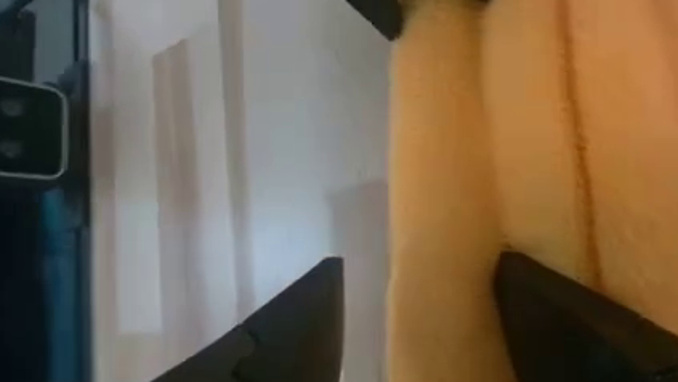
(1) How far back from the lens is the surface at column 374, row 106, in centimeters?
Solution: 14.0 centimeters
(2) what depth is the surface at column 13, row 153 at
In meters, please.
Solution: 0.221 meters
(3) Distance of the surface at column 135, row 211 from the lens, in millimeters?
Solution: 211 millimeters
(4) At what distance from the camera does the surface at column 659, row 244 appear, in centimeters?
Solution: 9.2 centimeters
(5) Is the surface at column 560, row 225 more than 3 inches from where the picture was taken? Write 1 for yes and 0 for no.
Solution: 1
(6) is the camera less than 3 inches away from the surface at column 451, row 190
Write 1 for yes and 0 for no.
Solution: 0
